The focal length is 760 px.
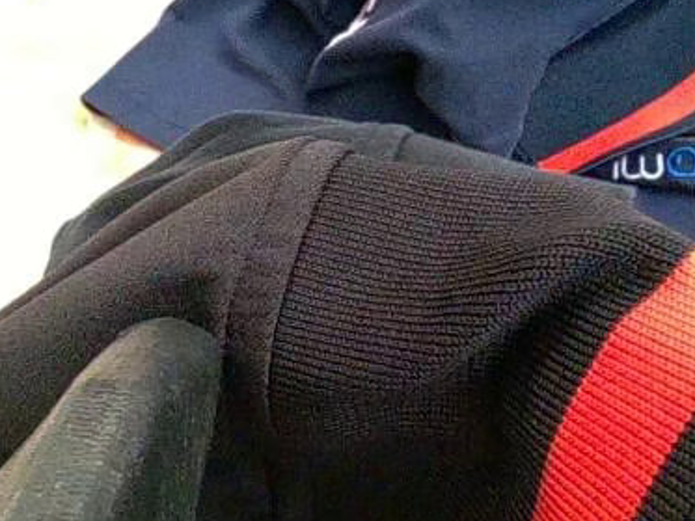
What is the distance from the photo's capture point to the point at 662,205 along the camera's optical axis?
0.22 m

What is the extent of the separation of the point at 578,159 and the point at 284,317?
0.15 m

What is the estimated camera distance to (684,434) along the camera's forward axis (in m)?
0.06

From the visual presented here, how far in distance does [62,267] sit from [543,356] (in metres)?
0.09

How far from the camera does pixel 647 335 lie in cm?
6.9

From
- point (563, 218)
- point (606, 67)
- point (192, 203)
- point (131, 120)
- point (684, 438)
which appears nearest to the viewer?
point (684, 438)

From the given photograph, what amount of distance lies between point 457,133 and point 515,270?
0.480ft

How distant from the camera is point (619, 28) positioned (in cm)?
22.4

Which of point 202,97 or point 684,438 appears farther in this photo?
point 202,97

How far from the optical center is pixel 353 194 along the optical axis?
0.10 metres

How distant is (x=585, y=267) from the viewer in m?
0.08

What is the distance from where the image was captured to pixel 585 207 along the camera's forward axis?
0.08 metres

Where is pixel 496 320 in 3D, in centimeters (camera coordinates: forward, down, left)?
(8.3, 0.7, -1.6)

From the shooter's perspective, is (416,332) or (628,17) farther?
(628,17)

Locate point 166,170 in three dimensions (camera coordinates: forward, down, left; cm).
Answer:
(16.5, -1.9, 3.9)

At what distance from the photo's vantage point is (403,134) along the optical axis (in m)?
0.14

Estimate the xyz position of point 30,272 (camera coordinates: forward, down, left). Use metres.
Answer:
(0.246, 0.004, 0.102)

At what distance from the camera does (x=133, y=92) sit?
281 millimetres

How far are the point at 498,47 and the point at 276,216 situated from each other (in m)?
0.14

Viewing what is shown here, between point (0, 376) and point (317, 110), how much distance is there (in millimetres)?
159

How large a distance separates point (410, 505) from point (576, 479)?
0.03 metres

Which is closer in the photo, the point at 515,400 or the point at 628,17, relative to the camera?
the point at 515,400

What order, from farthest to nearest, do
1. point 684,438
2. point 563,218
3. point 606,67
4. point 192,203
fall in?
point 606,67 → point 192,203 → point 563,218 → point 684,438
